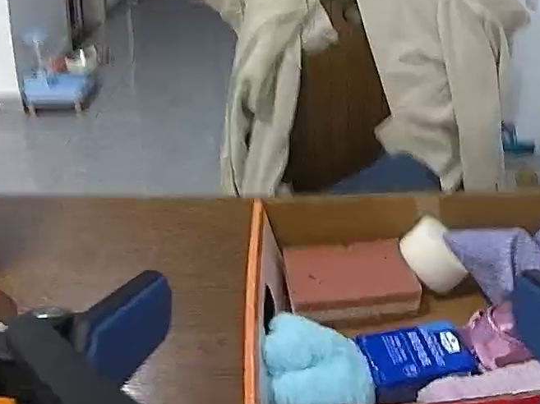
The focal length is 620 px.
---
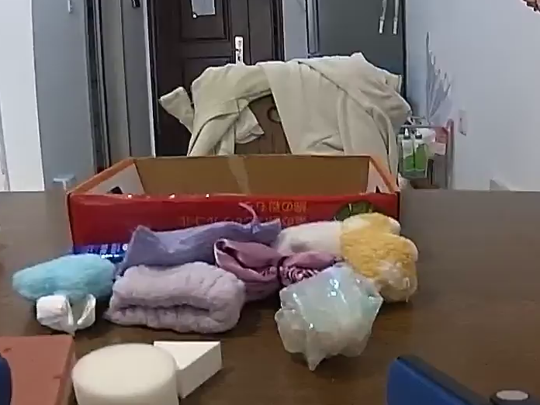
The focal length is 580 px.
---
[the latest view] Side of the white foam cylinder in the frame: left.
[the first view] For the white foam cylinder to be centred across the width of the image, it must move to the left.
